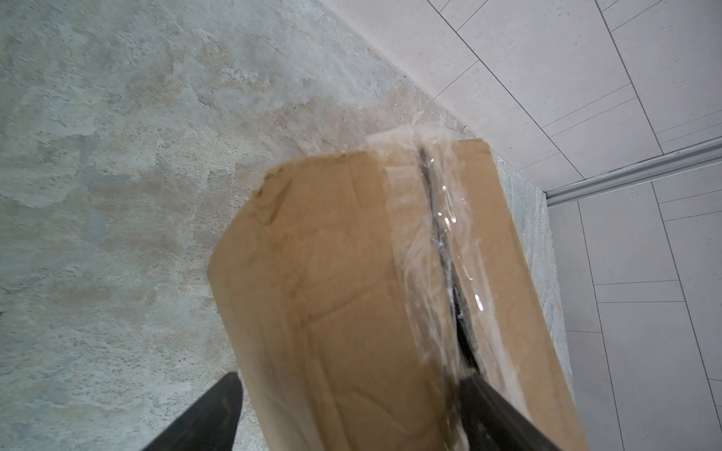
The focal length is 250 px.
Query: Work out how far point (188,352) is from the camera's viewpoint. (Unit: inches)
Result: Roughly 6.8 inches.
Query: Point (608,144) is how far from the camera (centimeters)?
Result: Roughly 51.0 centimeters.
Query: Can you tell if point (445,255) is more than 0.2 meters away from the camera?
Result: No.
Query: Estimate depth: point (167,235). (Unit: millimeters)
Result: Roughly 181 millimeters.
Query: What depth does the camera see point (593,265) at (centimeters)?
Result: Roughly 58.6 centimeters.
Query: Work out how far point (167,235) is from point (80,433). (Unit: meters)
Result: Roughly 0.114 meters.
